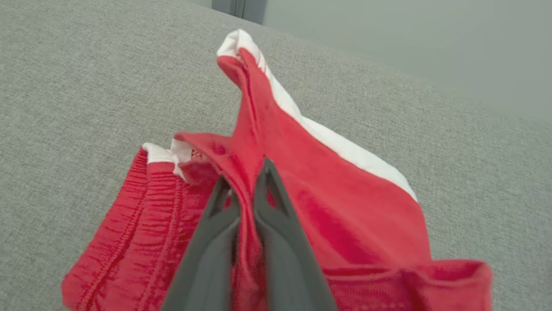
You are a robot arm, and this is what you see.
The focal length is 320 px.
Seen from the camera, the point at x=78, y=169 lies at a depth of 7.5 in.
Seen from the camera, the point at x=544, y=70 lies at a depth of 24.0 in.
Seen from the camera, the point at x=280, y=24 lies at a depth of 25.3 in.
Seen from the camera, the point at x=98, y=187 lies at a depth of 7.4 in.
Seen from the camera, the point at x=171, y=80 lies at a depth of 9.6 in.
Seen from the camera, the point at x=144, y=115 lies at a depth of 8.7 in.
